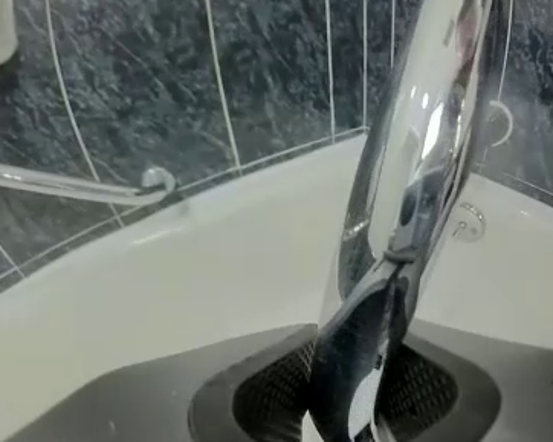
Q: Checking: how far is the spot at pixel x=219, y=315 from my camera right now? Give it in mm.
A: 291 millimetres
Q: the depth at the spot at pixel x=515, y=317? Give it in mm.
A: 181 millimetres
Q: How much is the distance from the spot at pixel x=280, y=48 to the spot at pixel x=272, y=286? Give it in mm.
A: 397 millimetres
Q: Which one is more distant from the lens: the spot at pixel x=272, y=286 or the spot at pixel x=280, y=48?
A: The spot at pixel x=280, y=48
Q: hey which is further back, the spot at pixel x=329, y=144 or the spot at pixel x=294, y=202
A: The spot at pixel x=329, y=144
